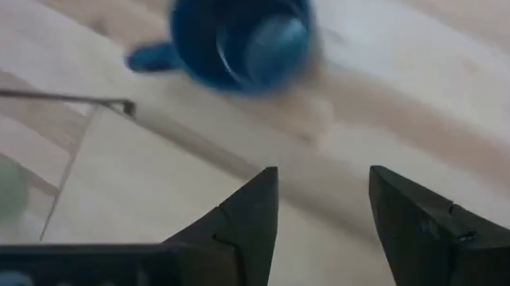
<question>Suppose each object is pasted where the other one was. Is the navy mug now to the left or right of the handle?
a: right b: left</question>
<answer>b</answer>
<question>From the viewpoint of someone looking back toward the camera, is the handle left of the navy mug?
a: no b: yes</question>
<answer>a</answer>
